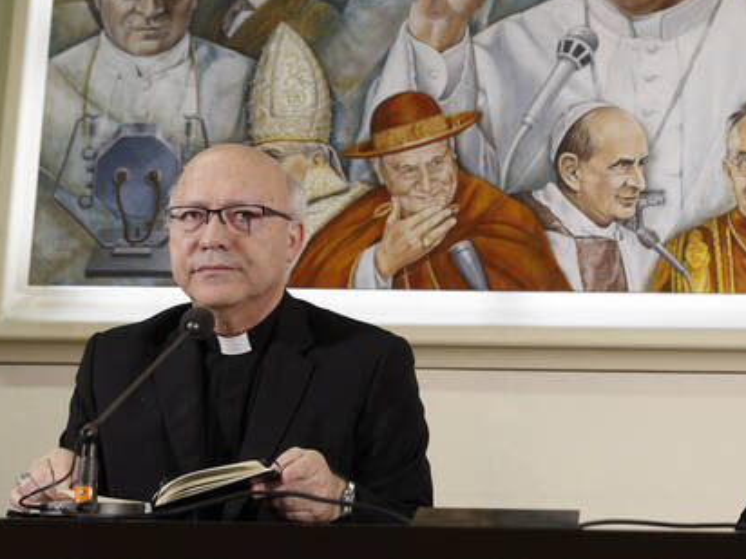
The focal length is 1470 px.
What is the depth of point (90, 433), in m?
2.377
